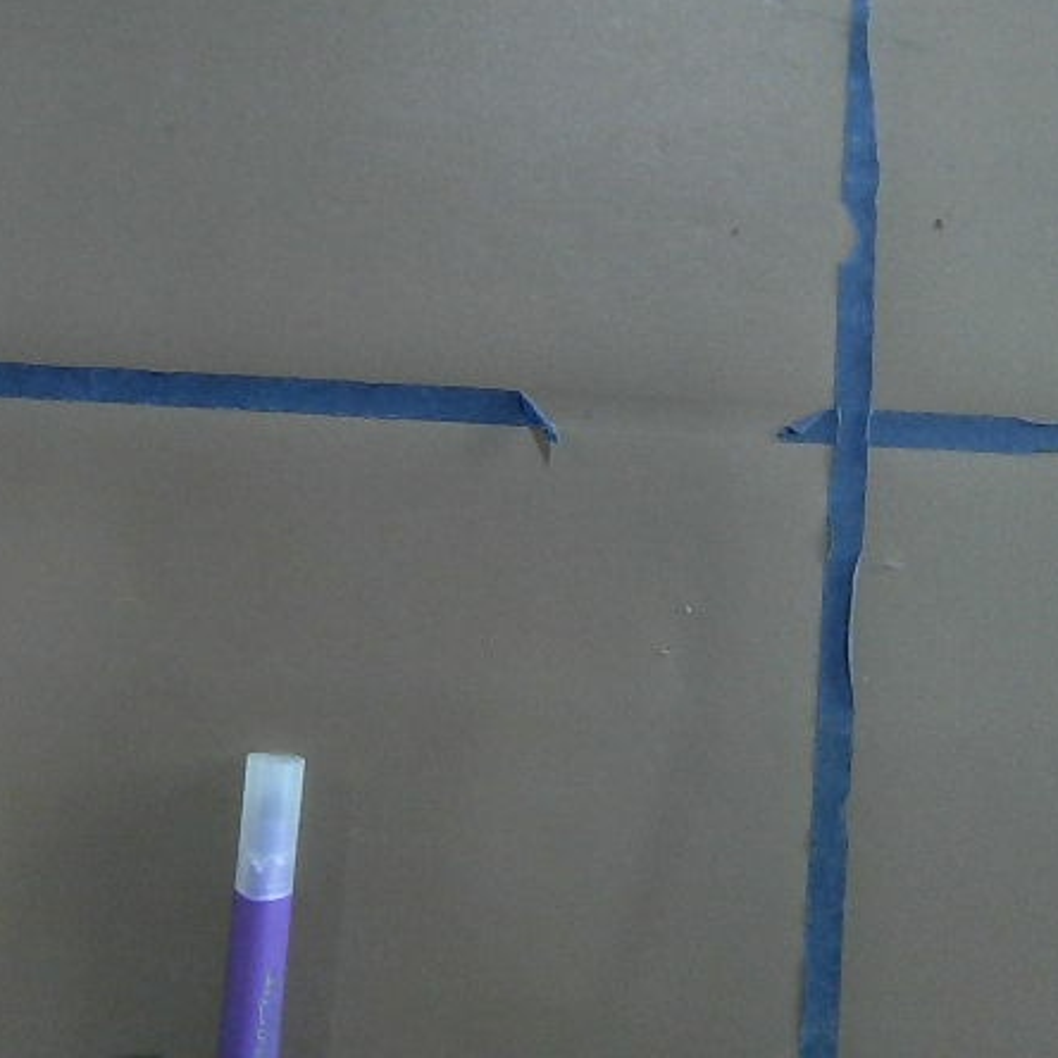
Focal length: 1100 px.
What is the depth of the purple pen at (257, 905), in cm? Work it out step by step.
Physical span ≈ 1.5 cm
Edge pixels: (234, 904), (291, 908)
Apparent span = √((291 - 234)² + (908 - 904)²) = 57 px
Depth = focal length · physical span / apparent span = 1100 · 1.5 / 57 = 28.9 cm
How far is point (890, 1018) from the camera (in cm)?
29.3
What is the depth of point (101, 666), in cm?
31.0
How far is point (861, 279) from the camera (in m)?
0.30
